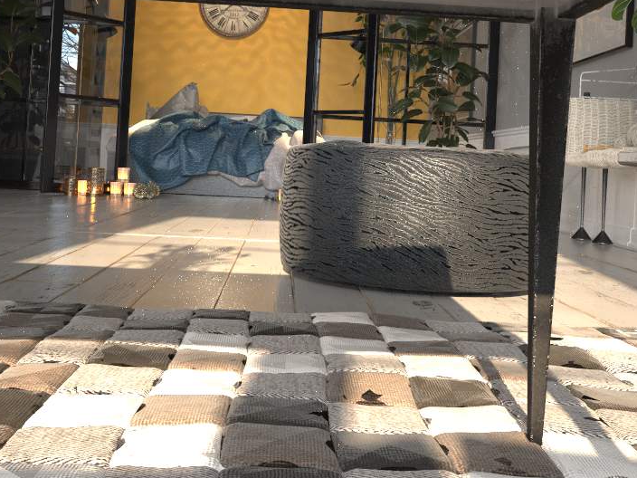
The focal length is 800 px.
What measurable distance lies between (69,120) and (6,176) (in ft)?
2.39

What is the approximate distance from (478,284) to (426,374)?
2.61 ft

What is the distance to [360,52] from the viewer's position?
5374 millimetres

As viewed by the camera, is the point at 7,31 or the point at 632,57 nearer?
the point at 632,57

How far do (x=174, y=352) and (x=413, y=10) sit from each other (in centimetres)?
59

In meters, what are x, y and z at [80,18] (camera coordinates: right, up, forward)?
(-1.61, 1.49, 5.30)

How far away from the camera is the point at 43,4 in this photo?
557 cm

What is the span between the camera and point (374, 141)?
5.78 m

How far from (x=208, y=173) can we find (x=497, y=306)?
4.58 m

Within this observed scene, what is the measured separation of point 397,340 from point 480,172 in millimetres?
657

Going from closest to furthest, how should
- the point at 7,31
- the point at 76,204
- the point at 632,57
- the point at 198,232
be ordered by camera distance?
the point at 198,232, the point at 632,57, the point at 76,204, the point at 7,31

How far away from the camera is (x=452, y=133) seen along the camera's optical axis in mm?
5794

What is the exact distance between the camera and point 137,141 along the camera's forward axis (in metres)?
6.13

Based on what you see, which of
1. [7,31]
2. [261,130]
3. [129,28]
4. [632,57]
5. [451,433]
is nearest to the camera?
[451,433]

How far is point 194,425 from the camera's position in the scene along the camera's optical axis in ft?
2.72

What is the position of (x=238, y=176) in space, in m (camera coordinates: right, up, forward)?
(-0.62, 0.48, 6.15)

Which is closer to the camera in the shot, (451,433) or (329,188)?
(451,433)

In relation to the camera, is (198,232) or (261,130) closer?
(198,232)

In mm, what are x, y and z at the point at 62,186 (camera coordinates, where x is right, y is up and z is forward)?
(-1705, 348, 5349)

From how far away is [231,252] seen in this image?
253 cm

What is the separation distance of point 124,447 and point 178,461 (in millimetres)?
64

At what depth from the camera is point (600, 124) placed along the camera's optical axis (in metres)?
3.40

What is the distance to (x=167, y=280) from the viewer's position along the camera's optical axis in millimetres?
1900
